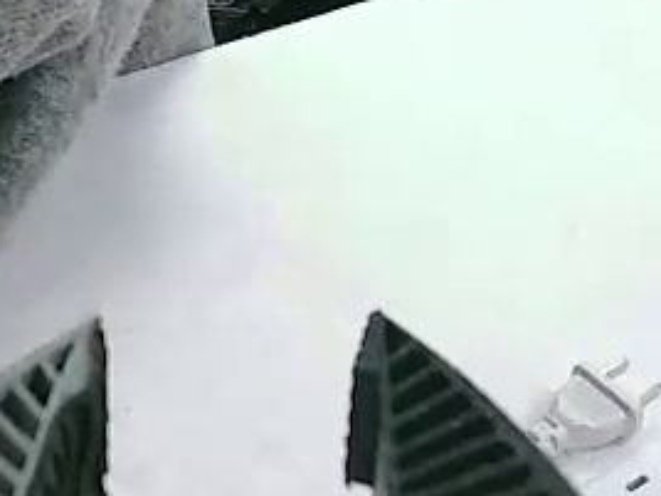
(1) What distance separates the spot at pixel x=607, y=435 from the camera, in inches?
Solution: ~12.2 in
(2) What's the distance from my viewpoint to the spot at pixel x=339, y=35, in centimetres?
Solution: ~44.2 cm
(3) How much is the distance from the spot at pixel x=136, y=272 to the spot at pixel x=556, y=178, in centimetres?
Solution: ~15.1 cm
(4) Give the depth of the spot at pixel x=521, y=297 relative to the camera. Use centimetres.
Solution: ~34.5 cm
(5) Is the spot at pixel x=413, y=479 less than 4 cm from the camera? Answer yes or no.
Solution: no
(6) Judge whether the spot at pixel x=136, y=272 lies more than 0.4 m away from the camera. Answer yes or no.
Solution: no
